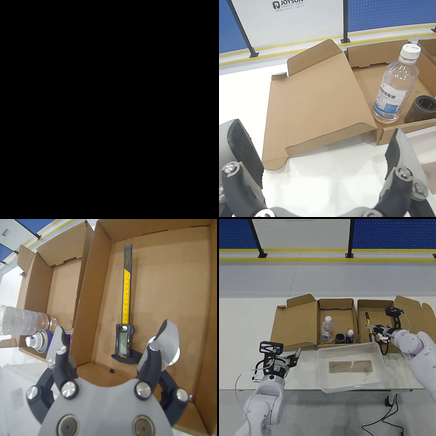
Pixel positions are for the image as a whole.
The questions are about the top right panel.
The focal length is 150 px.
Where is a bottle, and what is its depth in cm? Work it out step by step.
Pixel: (395, 87)
Endpoints: (382, 77), (413, 89)
Apparent size = sqrt((413 - 382)^2 + (89 - 77)^2) = 33 px
Real size: about 6.2 cm
Distance = focal length * real size / apparent size = 150 * 6.2 / 33 = 28.2 cm
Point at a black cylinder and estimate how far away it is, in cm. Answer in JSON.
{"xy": [423, 107], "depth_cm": 30.6}
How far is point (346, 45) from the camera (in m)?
2.182
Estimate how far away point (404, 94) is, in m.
0.293
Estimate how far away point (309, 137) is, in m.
0.347
